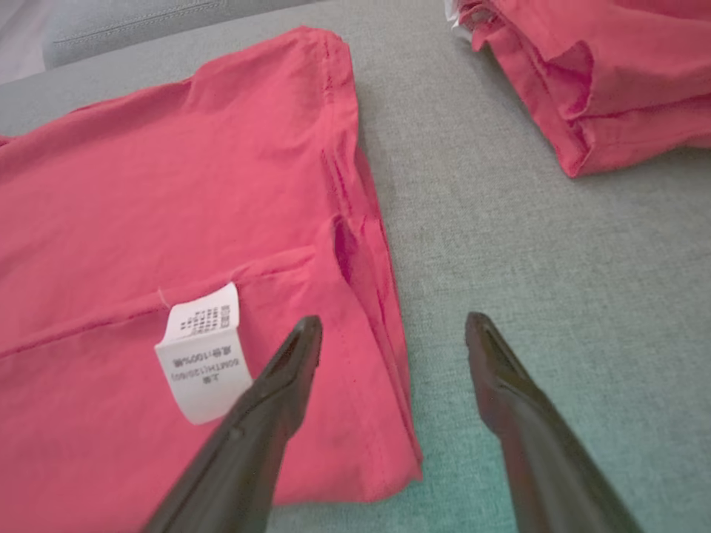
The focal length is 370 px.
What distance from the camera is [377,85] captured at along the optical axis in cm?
22.3

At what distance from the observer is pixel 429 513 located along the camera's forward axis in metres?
0.112

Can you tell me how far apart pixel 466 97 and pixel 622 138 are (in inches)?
3.34

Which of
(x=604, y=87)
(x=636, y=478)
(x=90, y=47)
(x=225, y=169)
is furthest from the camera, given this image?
(x=90, y=47)

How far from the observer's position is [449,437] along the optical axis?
12.1 cm

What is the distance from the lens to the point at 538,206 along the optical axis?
6.32 inches

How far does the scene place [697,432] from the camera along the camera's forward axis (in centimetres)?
10.9

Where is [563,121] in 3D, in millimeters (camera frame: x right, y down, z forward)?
(100, -70, 171)

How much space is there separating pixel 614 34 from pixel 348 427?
200mm

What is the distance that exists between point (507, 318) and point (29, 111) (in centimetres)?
35.0

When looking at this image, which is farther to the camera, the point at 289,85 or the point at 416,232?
the point at 289,85

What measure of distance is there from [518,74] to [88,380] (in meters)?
0.237

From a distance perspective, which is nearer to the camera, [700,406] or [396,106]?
[700,406]

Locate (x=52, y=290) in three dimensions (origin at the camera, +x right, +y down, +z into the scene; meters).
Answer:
(-0.139, 0.011, 0.175)

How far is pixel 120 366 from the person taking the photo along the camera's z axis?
151 millimetres

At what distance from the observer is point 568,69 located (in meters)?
0.154

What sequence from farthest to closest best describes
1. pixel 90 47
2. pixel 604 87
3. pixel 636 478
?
pixel 90 47, pixel 604 87, pixel 636 478

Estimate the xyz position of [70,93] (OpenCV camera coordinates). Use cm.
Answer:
(-20.6, -12.5, 28.4)

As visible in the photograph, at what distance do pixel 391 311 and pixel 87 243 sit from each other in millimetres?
154

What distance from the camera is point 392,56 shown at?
239 mm

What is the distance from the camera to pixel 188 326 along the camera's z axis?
0.131 metres

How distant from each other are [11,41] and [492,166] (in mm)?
2137

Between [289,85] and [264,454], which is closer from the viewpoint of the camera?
[264,454]
